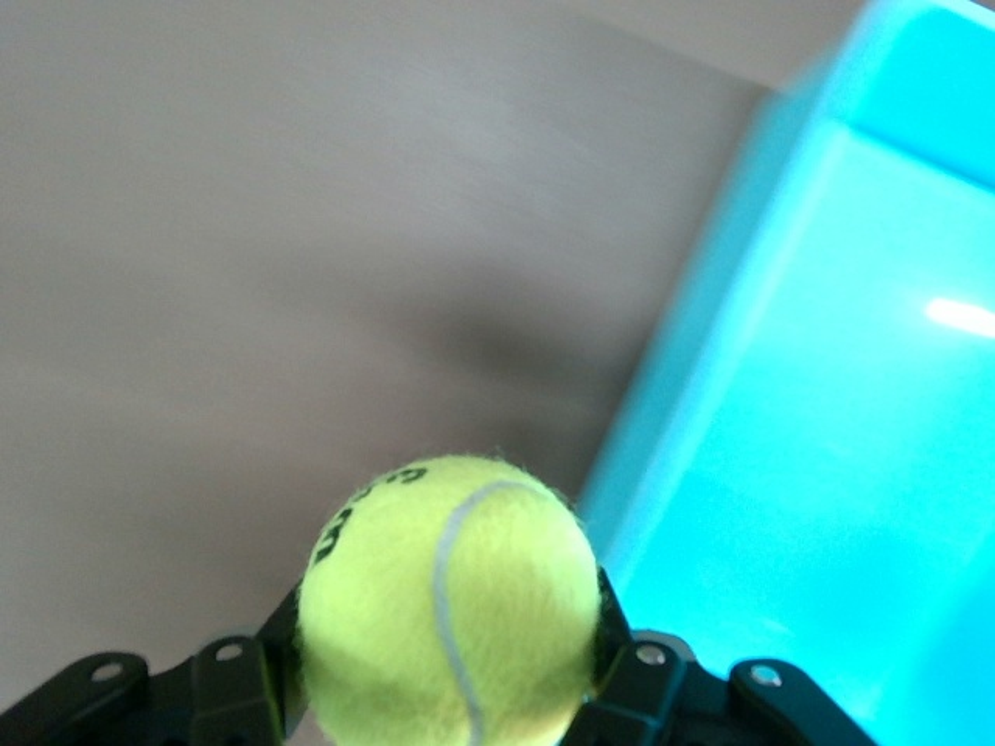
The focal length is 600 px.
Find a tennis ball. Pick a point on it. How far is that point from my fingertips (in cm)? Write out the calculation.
Where the fingertips would meet: at (461, 594), depth ≈ 16.4 cm
Tennis ball: at (451, 599), depth ≈ 10.7 cm
Forward = object depth − fingertip depth = 10.7 − 16.4 = -5.7 cm
Right of the fingertips ≈ 0.2 cm
Down from the fingertips ≈ -2.0 cm
Distance = √(forward² + right² + down²) = √((-5.7)² + 0.2² + (-2.0)²) = 6.0 cm
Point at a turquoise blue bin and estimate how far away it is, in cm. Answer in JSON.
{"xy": [789, 496], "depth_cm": 33.5}
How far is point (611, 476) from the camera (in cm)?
29.5
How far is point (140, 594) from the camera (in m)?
0.354
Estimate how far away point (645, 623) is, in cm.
35.6
